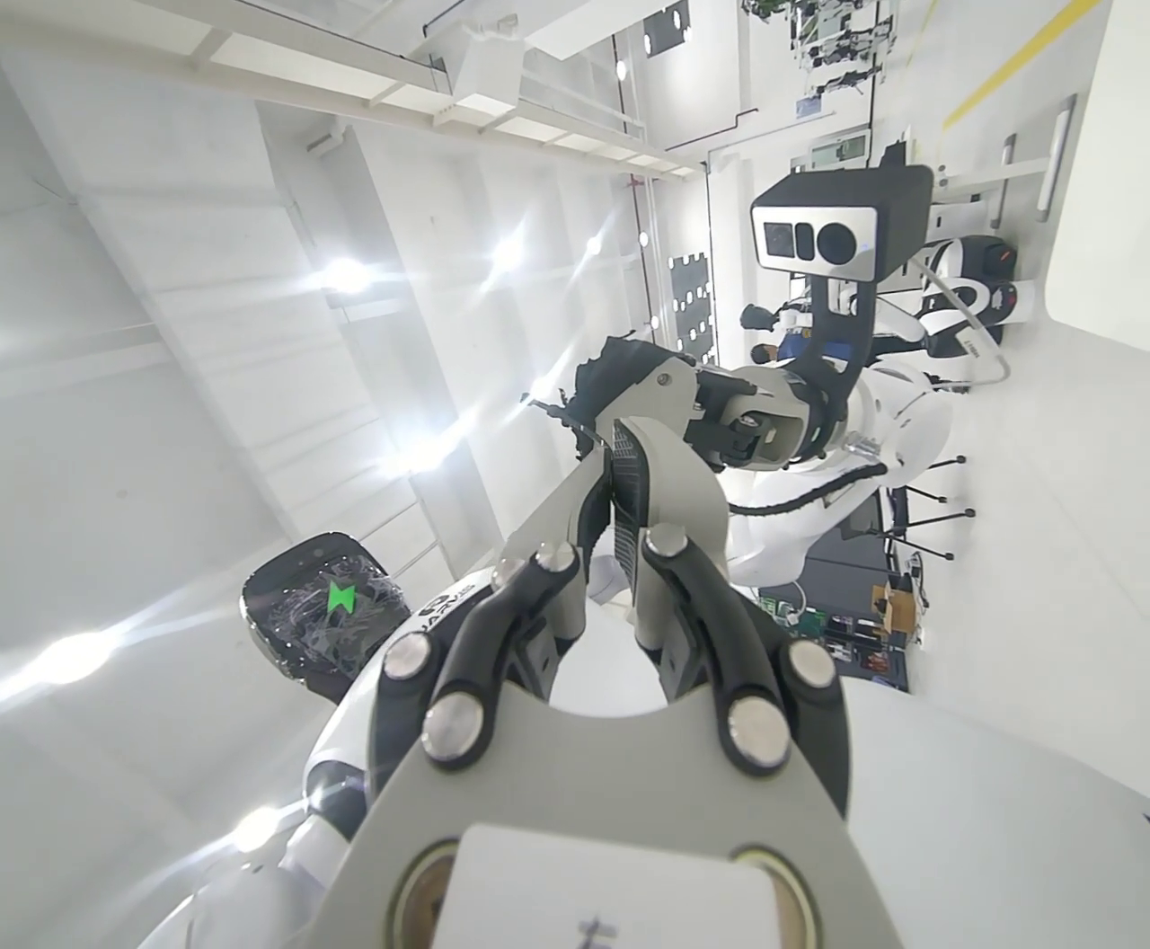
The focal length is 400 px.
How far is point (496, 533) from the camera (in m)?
4.681
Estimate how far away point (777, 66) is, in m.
5.592
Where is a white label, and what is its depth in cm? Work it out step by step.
Location: (521, 888)
Edge pixels: (449, 886), (772, 886)
Apparent size = 772 − 449 = 323 px
Actual size ≈ 3.9 cm
Depth = focal length × actual size ÷ apparent size = 400 × 3.9 ÷ 323 = 4.8 cm
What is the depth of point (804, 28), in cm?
512.1
